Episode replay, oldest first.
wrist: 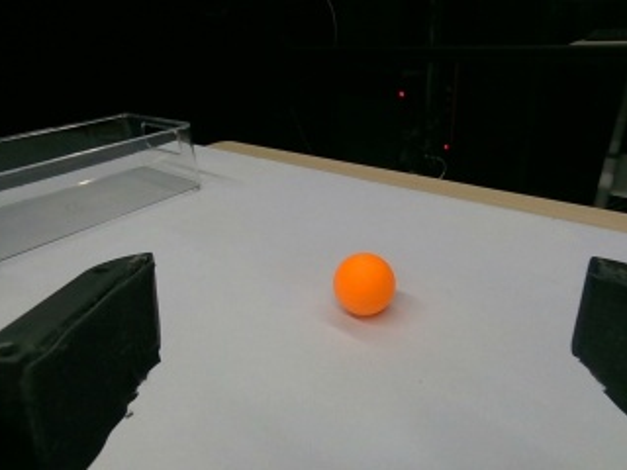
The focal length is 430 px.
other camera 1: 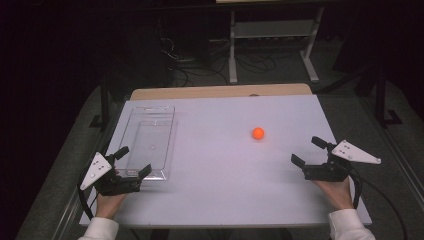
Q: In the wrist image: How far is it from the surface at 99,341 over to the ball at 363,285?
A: roughly 20.0 cm
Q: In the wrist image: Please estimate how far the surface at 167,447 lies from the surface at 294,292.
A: roughly 13.6 cm
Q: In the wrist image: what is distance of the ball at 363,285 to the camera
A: roughly 26.0 cm
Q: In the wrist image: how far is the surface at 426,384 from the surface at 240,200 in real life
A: roughly 31.3 cm
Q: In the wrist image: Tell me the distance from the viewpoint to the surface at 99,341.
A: roughly 7.2 cm
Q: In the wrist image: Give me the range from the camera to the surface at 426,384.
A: roughly 22.6 cm
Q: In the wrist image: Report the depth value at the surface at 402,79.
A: roughly 154.3 cm
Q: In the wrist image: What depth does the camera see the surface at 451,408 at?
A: roughly 21.1 cm
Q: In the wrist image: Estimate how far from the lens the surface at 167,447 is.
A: roughly 20.5 cm
